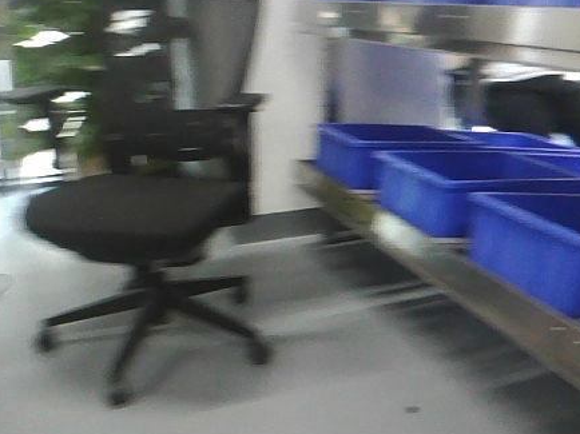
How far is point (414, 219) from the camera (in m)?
1.839
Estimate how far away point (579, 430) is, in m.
1.544
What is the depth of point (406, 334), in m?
1.951
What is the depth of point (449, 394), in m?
1.685
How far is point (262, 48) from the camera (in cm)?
185.6
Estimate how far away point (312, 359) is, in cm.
188.1
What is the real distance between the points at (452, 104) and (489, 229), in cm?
118.4
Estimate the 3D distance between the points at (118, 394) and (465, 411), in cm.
89.3
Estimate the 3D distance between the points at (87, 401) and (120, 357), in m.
0.223
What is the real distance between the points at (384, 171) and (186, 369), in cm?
84.8
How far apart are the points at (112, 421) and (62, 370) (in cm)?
35.0
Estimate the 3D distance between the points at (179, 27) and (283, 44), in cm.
58.2
